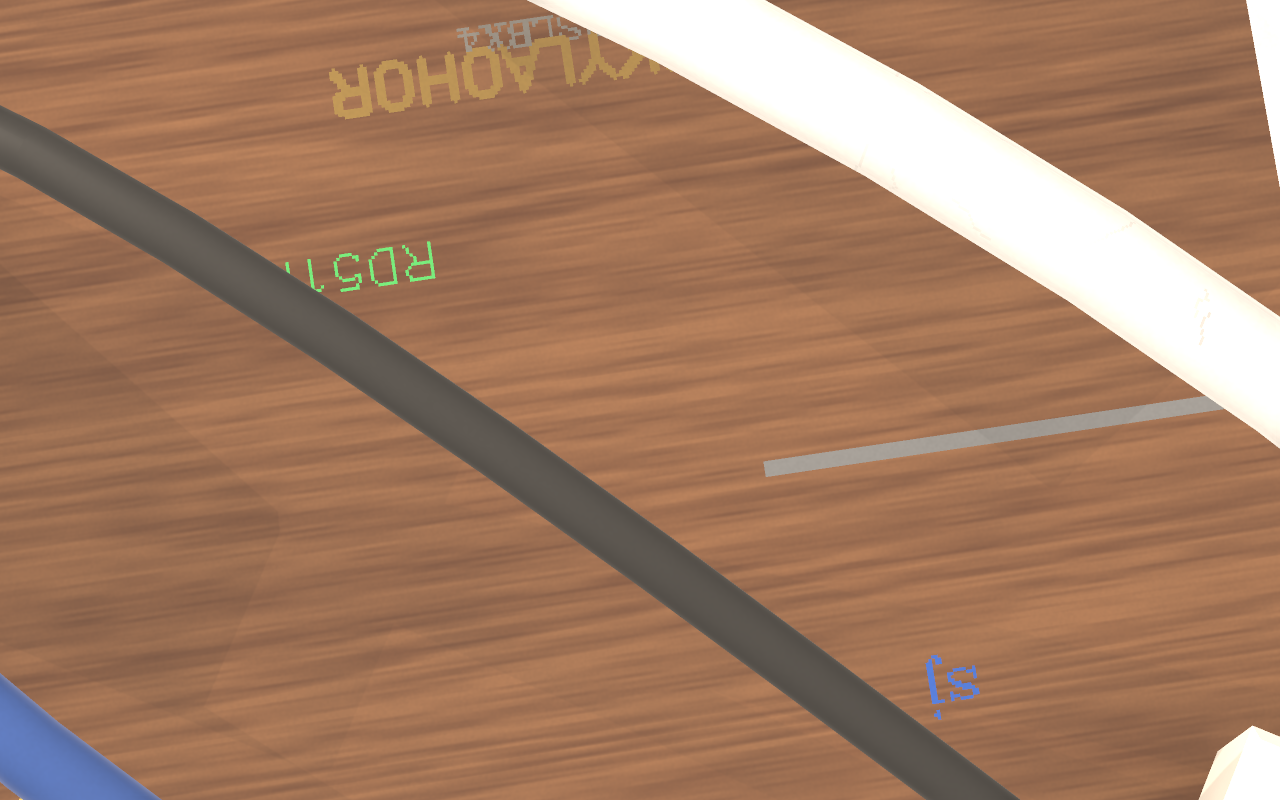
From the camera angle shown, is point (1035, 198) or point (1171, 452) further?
point (1171, 452)

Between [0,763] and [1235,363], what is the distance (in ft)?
0.566

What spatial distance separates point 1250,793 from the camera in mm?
795

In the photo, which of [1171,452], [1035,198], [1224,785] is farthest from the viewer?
[1171,452]

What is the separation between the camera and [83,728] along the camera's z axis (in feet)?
2.777

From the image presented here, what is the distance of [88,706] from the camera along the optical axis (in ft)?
2.779

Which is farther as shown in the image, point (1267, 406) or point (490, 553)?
point (490, 553)

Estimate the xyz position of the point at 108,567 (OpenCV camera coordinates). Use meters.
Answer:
(-0.100, 0.032, 0.852)

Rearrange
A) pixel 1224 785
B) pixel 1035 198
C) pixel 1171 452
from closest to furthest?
pixel 1035 198 < pixel 1224 785 < pixel 1171 452

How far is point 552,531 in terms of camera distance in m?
0.853

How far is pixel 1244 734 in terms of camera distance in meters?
0.807

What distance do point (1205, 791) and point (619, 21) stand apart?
0.320 meters

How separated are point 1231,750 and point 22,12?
0.270m

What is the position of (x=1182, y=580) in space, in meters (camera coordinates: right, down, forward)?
(0.103, 0.034, 0.853)

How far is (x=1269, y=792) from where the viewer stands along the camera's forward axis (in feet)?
2.609

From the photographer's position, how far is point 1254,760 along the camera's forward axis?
0.796 meters

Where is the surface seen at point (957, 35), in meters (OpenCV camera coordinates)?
(0.061, -0.070, 0.871)

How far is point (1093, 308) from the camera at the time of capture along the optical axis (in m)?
0.554

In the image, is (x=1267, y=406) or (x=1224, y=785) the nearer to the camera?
(x=1267, y=406)

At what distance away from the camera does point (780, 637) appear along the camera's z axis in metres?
0.622

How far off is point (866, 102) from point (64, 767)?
14.1 centimetres

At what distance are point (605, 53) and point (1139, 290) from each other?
1.084 feet
